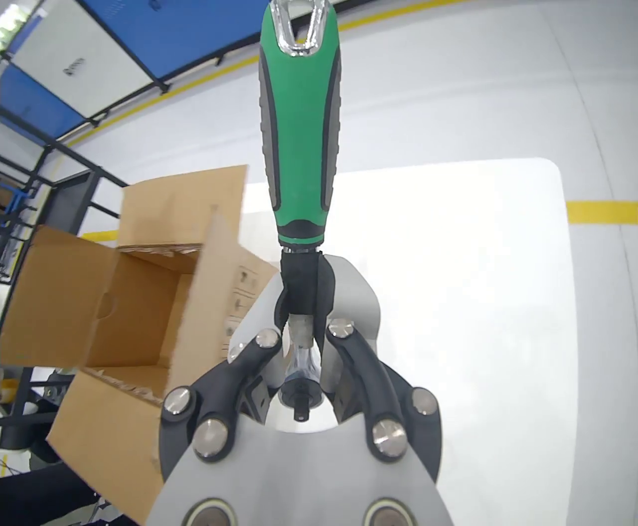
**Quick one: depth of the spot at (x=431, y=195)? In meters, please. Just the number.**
0.413

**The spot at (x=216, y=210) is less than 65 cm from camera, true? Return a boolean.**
True

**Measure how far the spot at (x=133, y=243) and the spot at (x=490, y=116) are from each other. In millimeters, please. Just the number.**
1512

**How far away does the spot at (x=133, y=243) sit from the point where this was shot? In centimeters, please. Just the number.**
42.5

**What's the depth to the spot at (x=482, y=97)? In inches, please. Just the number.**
44.0

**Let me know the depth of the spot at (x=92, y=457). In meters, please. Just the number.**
0.303

